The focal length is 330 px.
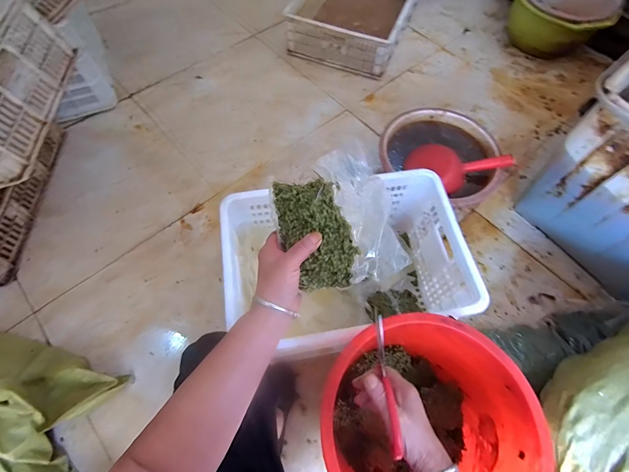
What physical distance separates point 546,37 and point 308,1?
101.5 cm

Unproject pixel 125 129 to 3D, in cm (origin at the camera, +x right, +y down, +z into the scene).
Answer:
(-67.2, -38.0, 116.0)

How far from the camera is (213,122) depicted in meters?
1.202

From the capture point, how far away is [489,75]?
4.488 feet

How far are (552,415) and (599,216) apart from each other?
508 millimetres

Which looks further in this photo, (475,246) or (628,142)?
(475,246)

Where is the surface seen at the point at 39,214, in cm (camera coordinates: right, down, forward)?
(-85.2, -6.8, 101.0)

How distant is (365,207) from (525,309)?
77.4cm

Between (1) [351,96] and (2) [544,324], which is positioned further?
(1) [351,96]

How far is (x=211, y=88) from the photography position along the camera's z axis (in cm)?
128.2

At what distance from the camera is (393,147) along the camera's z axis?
1.085 metres

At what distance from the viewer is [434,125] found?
1101 millimetres

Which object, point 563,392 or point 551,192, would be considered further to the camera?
point 551,192

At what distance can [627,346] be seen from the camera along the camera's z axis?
0.663 m

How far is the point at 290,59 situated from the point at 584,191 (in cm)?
113.7

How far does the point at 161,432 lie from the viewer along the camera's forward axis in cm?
33.9

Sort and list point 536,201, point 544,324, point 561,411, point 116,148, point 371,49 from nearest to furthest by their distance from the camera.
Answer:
1. point 561,411
2. point 544,324
3. point 536,201
4. point 116,148
5. point 371,49

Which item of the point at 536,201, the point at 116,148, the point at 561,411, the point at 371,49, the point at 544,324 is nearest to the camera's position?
the point at 561,411

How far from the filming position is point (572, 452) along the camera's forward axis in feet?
2.054

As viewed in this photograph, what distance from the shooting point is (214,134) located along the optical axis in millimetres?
1178

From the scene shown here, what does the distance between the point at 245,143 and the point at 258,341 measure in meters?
0.919

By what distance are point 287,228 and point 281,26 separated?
4.601 feet

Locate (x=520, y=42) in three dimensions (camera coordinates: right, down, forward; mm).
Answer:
(895, -844, 1418)
